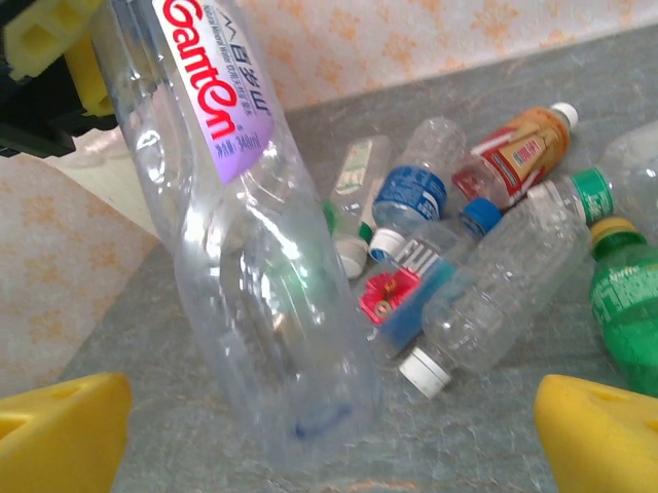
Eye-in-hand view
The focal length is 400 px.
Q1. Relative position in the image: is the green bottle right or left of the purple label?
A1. Right

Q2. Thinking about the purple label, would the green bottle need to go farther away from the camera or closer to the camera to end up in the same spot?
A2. Closer

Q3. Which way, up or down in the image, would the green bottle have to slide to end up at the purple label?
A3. Up

